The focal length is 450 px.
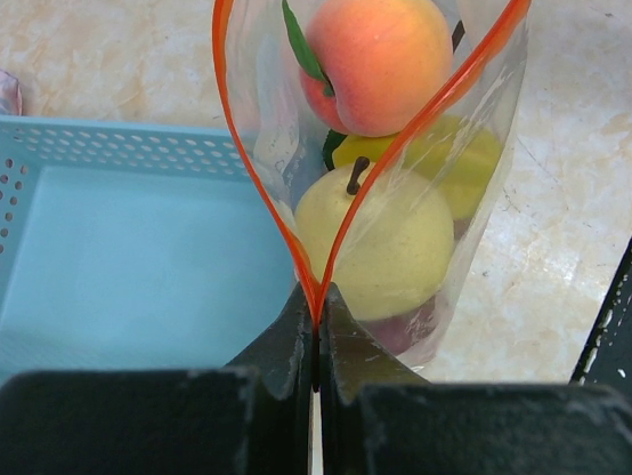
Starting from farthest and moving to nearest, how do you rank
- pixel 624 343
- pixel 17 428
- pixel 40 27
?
1. pixel 40 27
2. pixel 624 343
3. pixel 17 428

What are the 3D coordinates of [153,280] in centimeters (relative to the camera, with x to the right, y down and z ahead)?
(-13.9, 3.7, 38.1)

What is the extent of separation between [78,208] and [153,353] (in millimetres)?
154

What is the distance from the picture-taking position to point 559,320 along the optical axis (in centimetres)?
33.5

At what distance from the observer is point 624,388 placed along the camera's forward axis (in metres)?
0.316

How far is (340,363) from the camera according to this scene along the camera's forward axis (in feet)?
0.271

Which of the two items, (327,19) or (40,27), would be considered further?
(40,27)

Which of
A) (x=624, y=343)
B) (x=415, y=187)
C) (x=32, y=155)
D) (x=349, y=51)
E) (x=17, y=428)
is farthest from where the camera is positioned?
(x=32, y=155)

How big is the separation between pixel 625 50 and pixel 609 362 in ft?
0.867

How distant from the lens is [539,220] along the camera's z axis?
0.355m

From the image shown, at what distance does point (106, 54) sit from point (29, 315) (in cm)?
26.7

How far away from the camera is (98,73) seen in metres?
0.448

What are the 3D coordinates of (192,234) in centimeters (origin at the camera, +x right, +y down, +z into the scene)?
(-10.7, -0.2, 38.7)

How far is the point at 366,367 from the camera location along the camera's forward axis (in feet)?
0.265

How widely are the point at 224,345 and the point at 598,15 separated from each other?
1.422ft

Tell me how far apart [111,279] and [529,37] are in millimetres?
429

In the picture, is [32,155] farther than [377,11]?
Yes

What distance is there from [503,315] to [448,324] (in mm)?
43

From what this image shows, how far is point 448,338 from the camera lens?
34.2cm

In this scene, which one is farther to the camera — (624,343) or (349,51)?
(624,343)

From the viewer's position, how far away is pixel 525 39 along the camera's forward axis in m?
0.387

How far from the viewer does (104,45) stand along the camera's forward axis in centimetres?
45.5

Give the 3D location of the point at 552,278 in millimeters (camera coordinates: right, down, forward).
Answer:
(183, 31, 343)
